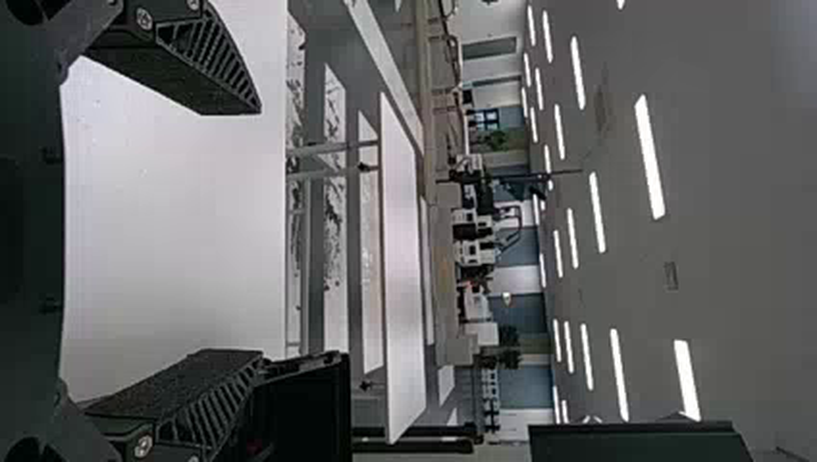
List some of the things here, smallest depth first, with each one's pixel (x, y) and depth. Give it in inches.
- white table: [176, 216]; 19.1 in
- white table: [405, 368]; 59.4 in
- ceiling light: [683, 355]; 147.1 in
- ceiling light: [642, 110]; 168.6 in
- ceiling light: [615, 341]; 226.7 in
- ceiling light: [596, 199]; 243.3 in
- ceiling light: [579, 76]; 260.3 in
- white machine: [467, 224]; 349.6 in
- white machine: [467, 253]; 356.3 in

